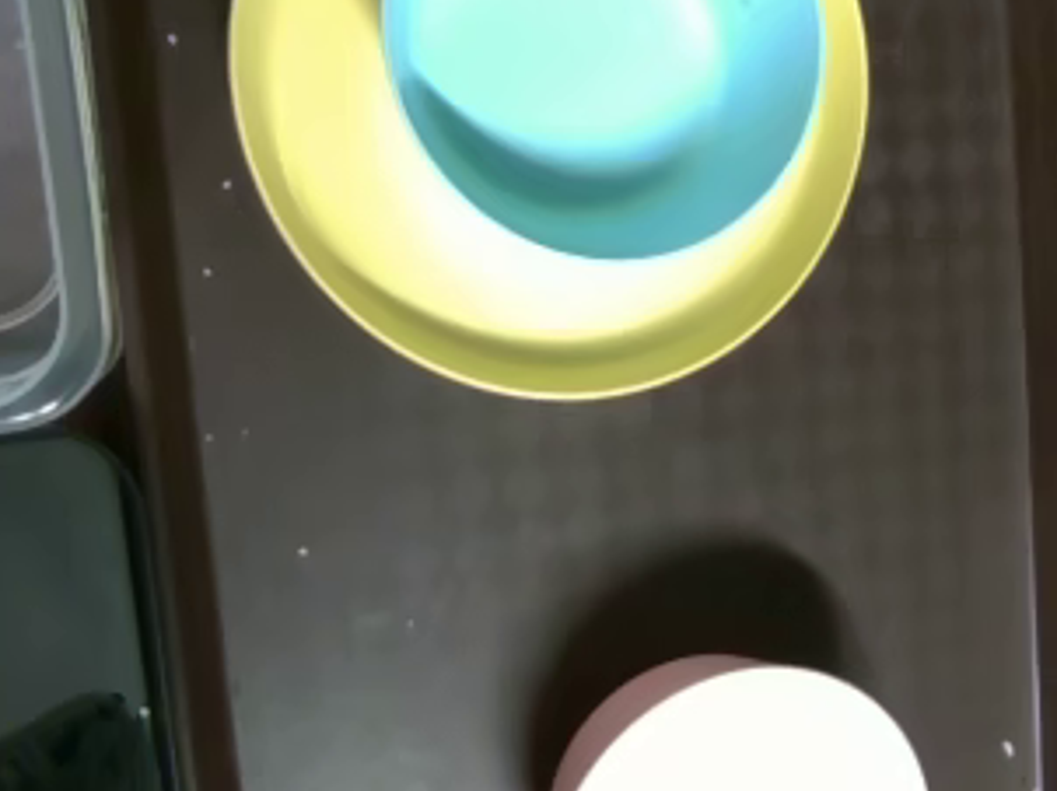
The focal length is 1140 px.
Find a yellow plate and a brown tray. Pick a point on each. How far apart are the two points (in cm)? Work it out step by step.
Yellow plate: at (526, 320), depth ~ 33.7 cm
Brown tray: at (449, 551), depth ~ 34.0 cm
Offset across the image ~ 7.3 cm
Depth offset = 34.0 - 33.7 = 0.3 cm
Straight-line distance = sqrt(offset across the image**2 + depth offset**2) = sqrt(7.3**2 + 0.3**2) = 7.3 cm
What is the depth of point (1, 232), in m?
0.294
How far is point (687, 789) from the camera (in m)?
0.361
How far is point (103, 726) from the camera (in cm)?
8.9
